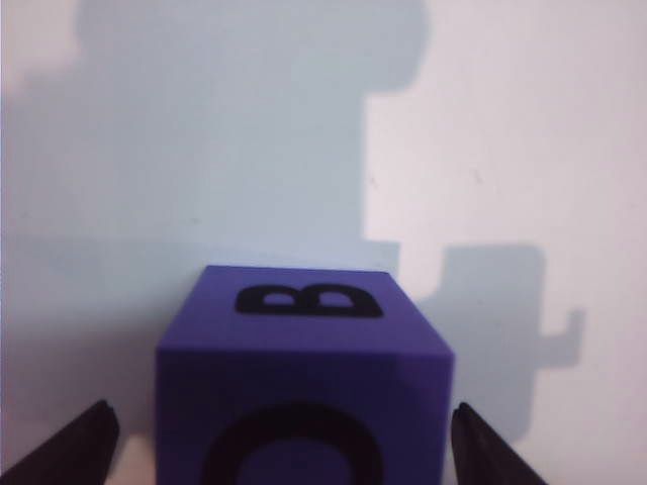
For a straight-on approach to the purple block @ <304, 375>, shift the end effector 0 cm to the right and 2 cm up.
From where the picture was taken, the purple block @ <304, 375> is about 8 cm away.
